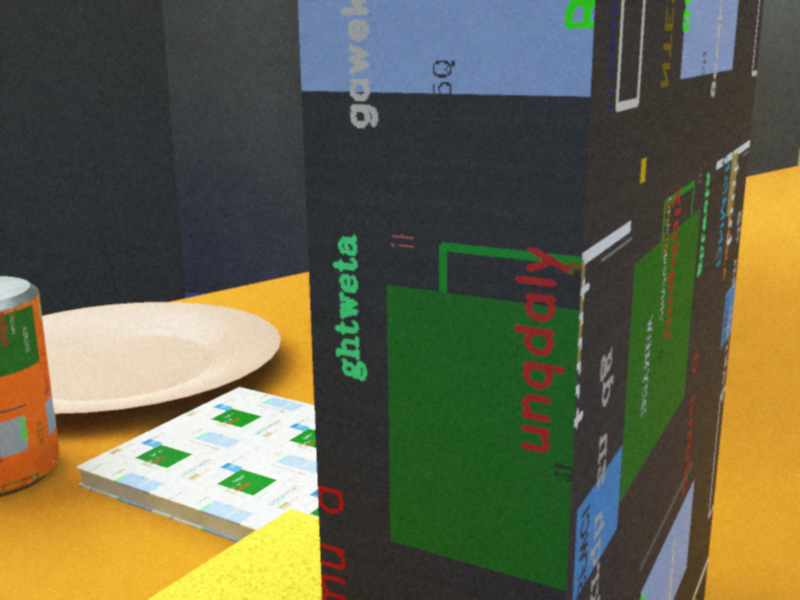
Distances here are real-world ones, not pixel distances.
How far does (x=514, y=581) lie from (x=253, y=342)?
530 mm

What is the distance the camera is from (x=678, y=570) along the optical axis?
0.32 m

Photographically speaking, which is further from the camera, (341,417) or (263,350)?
(263,350)

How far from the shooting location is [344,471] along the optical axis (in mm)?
201

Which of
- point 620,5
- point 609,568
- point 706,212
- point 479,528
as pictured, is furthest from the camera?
point 706,212

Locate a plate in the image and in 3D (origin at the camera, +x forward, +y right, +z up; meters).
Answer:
(150,352), at (0.705, -0.198, -0.042)

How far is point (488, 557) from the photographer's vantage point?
188 millimetres

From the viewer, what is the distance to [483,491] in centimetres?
18.5

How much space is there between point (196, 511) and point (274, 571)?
122 millimetres

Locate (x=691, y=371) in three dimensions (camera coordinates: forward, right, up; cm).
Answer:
(28.5, 9.4, -2.3)

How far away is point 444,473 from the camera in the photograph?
0.618 feet

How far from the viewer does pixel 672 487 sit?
28.1 cm

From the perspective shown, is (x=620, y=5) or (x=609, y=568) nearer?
(x=620, y=5)

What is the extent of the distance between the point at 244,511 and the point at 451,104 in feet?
1.08

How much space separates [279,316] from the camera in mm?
808

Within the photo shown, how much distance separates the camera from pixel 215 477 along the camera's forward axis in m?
0.48

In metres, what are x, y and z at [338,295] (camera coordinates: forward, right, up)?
(0.190, -0.013, 0.001)
